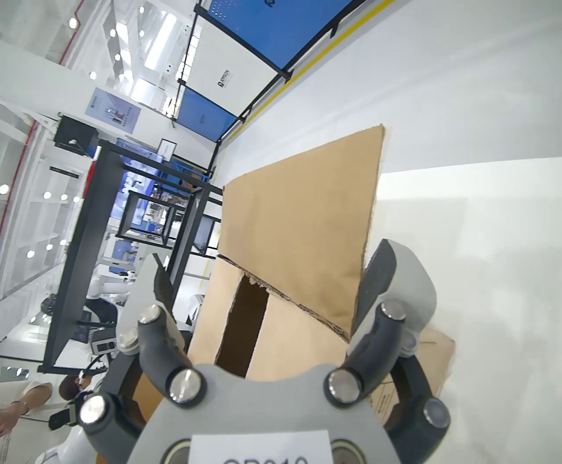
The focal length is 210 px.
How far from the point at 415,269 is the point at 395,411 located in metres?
0.05

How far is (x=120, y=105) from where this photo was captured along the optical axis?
103.63 inches

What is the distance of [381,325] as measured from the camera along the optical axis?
0.07 meters

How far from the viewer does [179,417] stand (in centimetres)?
5.1

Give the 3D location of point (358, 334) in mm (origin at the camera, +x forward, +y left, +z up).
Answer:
(74, -28, -36)

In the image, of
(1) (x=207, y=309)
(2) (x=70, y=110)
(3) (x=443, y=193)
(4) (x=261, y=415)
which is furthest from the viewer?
(2) (x=70, y=110)

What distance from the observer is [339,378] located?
5.7cm

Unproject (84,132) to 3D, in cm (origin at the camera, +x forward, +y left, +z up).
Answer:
(253.6, 248.5, 128.1)

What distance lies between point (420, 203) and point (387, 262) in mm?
229

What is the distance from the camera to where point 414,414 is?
0.06 meters

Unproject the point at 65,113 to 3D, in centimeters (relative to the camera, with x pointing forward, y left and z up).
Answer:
(236.7, 262.4, 147.2)

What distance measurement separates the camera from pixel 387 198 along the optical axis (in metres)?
0.31

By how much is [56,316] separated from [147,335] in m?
0.81

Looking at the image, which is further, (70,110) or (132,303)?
(70,110)

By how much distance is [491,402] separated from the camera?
0.537 ft

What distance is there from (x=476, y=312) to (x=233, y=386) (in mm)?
242

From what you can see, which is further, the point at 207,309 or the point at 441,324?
the point at 207,309

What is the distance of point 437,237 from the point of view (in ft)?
0.78

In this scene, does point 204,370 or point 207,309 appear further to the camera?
point 207,309

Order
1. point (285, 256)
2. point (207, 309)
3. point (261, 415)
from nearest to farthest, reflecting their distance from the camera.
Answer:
point (261, 415), point (285, 256), point (207, 309)

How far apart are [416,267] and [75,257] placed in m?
0.83

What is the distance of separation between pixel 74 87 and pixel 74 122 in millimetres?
422

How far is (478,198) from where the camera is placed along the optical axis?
0.21 meters
